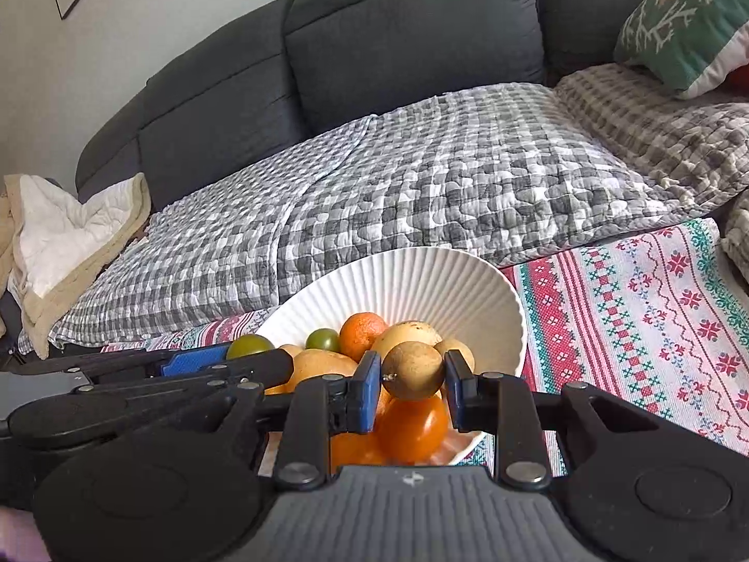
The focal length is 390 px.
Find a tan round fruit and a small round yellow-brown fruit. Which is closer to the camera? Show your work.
Tan round fruit: at (410, 331), depth ≈ 21.8 cm
Small round yellow-brown fruit: at (413, 366), depth ≈ 12.8 cm
Compare the depths: 12.8 < 21.8
Answer: small round yellow-brown fruit
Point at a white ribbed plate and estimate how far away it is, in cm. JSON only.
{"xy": [447, 289], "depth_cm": 26.5}
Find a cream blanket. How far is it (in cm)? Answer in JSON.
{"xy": [87, 237], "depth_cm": 88.7}
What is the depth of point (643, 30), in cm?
34.0
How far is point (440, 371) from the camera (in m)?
0.130
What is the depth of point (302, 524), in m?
0.044
